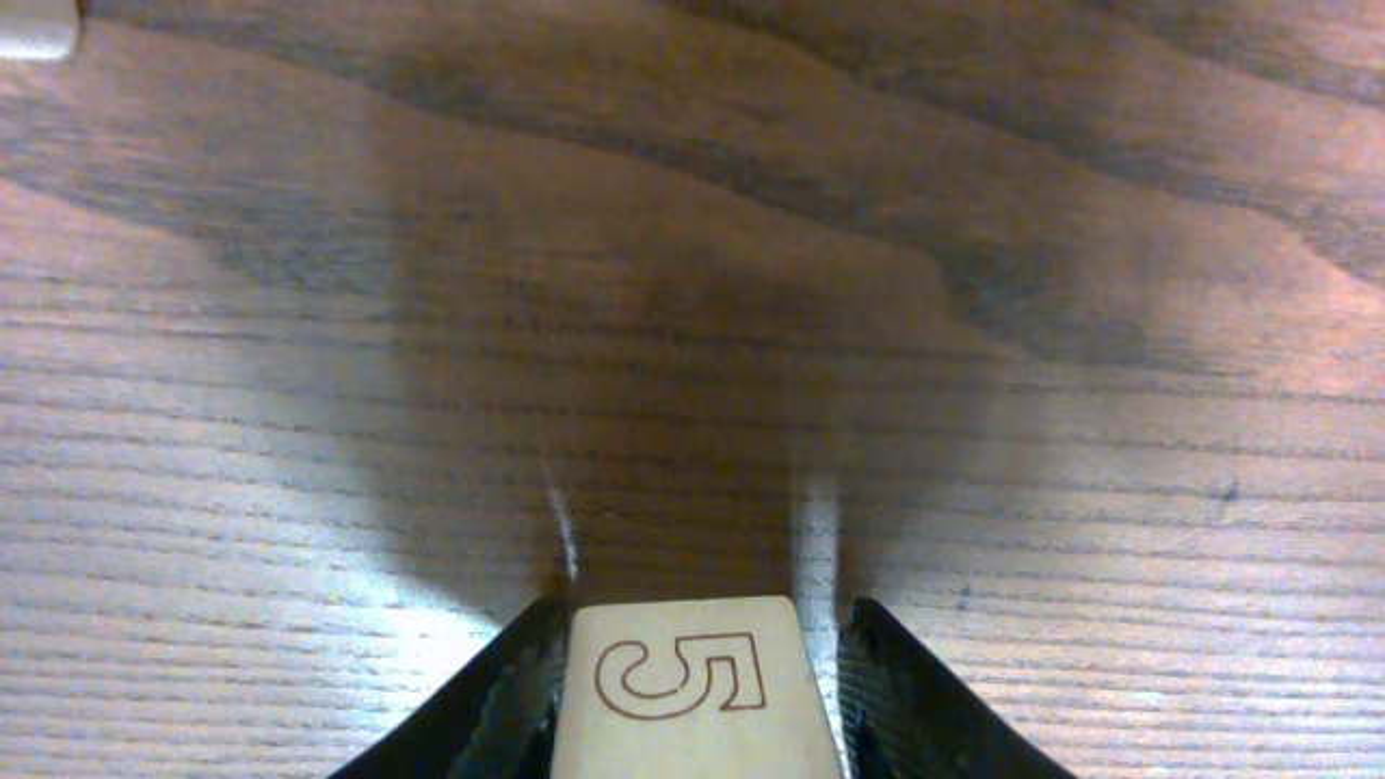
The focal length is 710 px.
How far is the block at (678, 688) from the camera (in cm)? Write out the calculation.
Real size ≈ 2.9 cm
Endpoints: (565, 688), (816, 688)
Size in the image = 816 − 565 = 251 px
Depth = focal length × real size ÷ size in the image = 710 × 2.9 ÷ 251 = 8.2 cm
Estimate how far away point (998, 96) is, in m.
0.07
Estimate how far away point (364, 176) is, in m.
0.07
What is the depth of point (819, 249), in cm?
7.9
